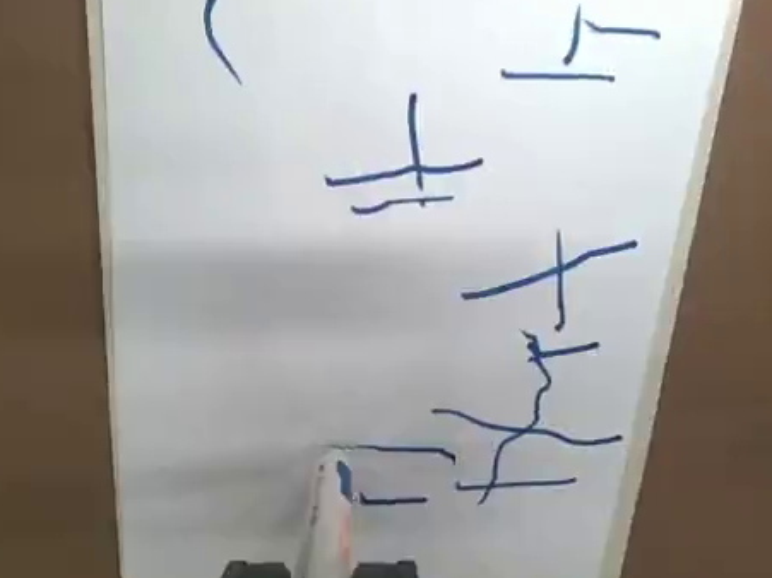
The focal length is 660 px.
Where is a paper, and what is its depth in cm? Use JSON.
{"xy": [399, 195], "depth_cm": 24.0}
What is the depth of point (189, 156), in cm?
23.1
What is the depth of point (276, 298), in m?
0.249
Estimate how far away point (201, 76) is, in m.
0.223
